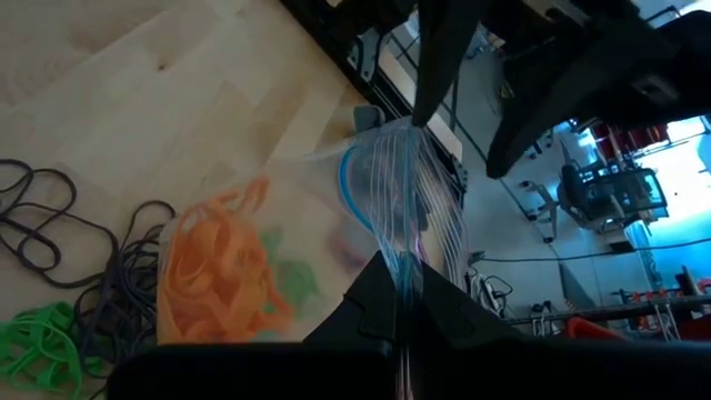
[request] I'd like the distance from the camera to the surface at (687, 161). [cm] A rough figure will do. Reply in plain English.
[reply] The photo places the surface at (687, 161) at a depth of 361cm.
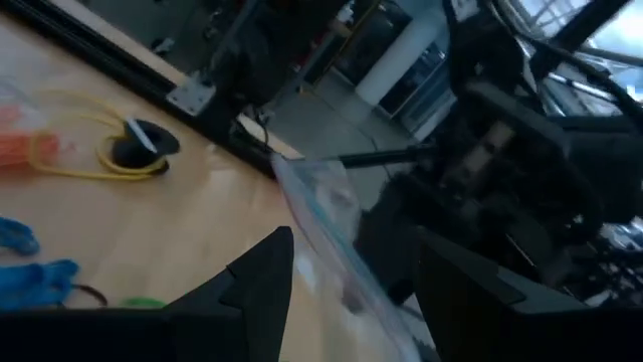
[request] I'd like the distance from the camera to the surface at (80, 62). [cm] A rough figure will do. Reply in plain English.
[reply] The photo places the surface at (80, 62) at a depth of 47cm.
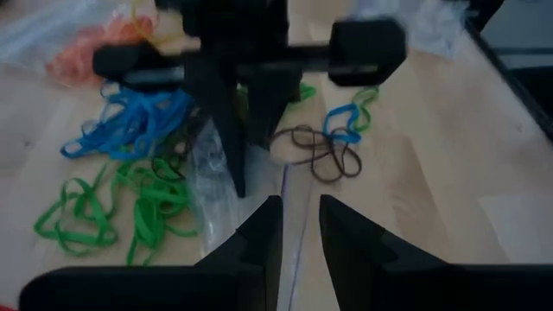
[request] I'd like the distance from the camera to the surface at (227, 143). [cm] A rough figure will do. Reply in plain English.
[reply] The photo places the surface at (227, 143) at a depth of 18cm.
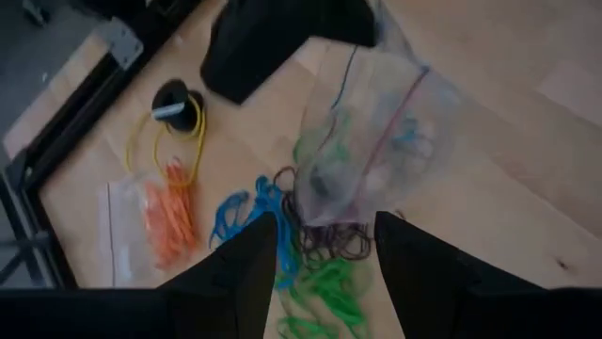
[request] I'd like the distance from the camera to the surface at (228, 174). [cm] A rough figure will do. Reply in plain English.
[reply] The photo places the surface at (228, 174) at a depth of 42cm.
